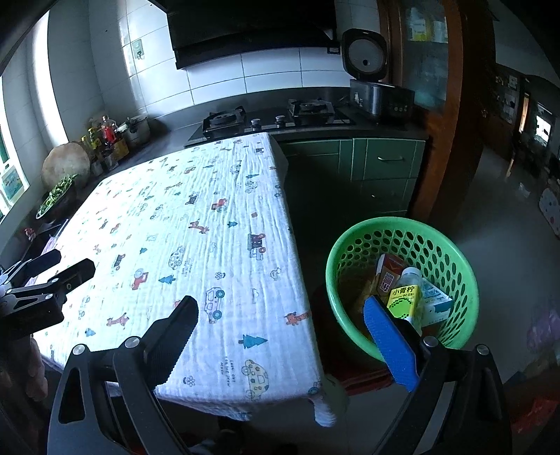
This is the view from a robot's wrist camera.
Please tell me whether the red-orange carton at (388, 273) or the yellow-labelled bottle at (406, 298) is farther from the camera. red-orange carton
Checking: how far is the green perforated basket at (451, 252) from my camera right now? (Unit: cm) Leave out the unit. 29.9
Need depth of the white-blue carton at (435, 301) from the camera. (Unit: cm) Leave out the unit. 28.0
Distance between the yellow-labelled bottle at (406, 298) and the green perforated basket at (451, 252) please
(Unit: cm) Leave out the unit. 13.8
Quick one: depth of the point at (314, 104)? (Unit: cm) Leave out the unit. 89.1
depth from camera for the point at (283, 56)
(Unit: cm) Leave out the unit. 88.7
